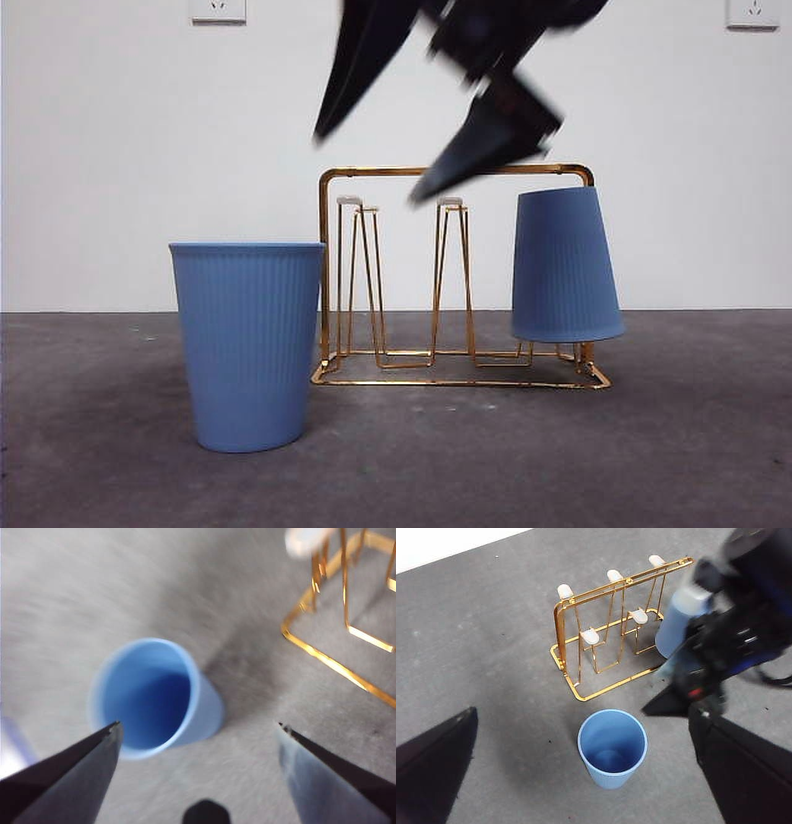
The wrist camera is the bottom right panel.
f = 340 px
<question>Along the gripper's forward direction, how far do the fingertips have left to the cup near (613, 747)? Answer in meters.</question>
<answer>0.303</answer>
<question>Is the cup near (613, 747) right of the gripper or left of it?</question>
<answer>right</answer>
